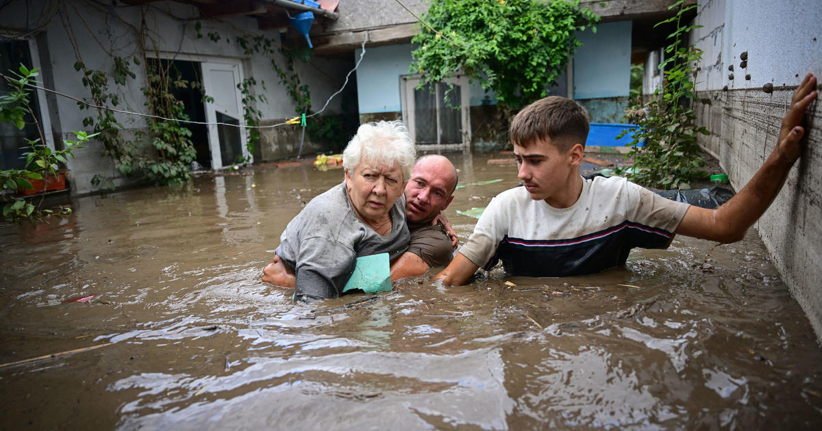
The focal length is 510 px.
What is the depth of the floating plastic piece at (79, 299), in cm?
319.9
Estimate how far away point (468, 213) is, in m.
5.574
